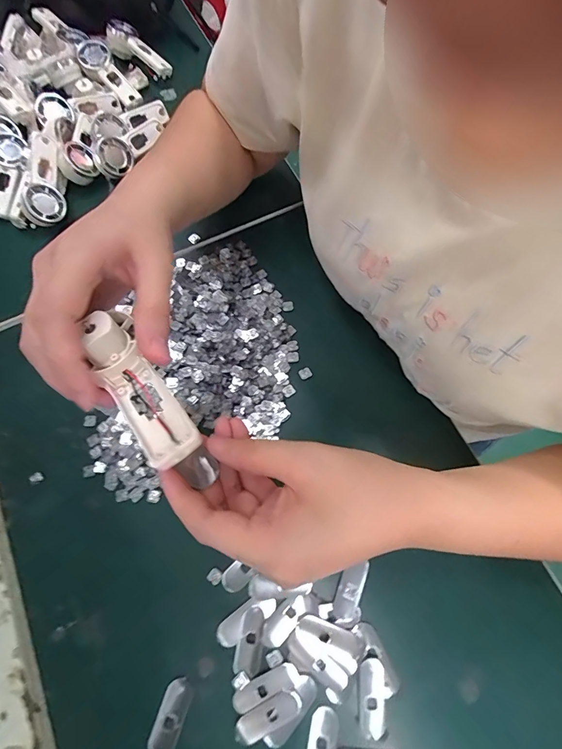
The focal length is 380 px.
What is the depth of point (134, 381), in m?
0.172
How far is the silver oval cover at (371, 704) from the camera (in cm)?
27.9
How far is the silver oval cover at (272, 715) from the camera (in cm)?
27.7
